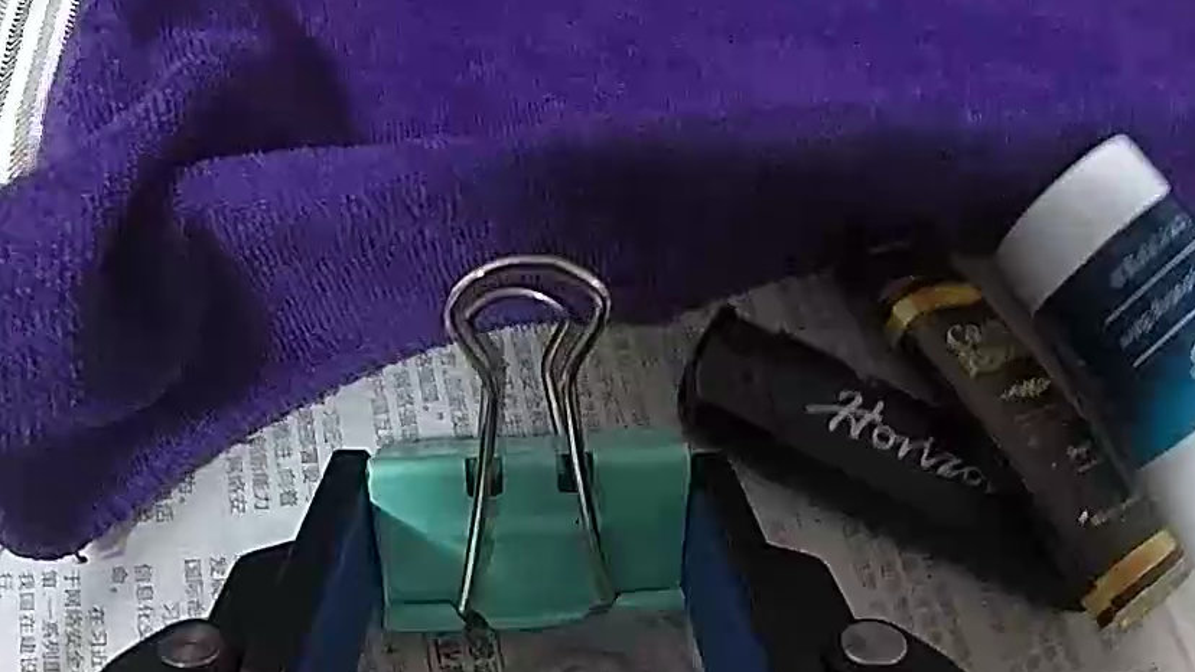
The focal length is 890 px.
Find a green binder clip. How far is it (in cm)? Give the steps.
Pixel: (507, 534)
Edge pixels: (374, 454), (656, 432)
Size in the image = √((656 - 374)² + (454 - 432)²) = 283 px
Actual size ≈ 3.7 cm
Distance = focal length × actual size / size in the image = 890 × 3.7 / 283 = 11.6 cm
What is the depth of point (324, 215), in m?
0.117
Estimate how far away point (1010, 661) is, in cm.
11.5
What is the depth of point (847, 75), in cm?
18.0
